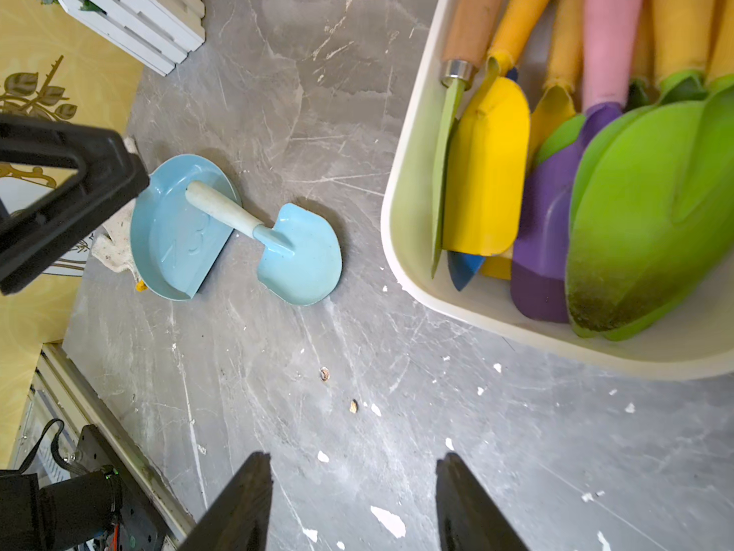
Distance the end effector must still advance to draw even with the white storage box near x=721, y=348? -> ~3.4 cm
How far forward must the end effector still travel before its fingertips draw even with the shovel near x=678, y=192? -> ~7.9 cm
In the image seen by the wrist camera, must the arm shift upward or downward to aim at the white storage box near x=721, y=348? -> Up
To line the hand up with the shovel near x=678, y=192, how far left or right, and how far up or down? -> 13.7 cm right, then 5.5 cm up
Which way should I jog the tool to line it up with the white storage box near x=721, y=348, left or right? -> Right
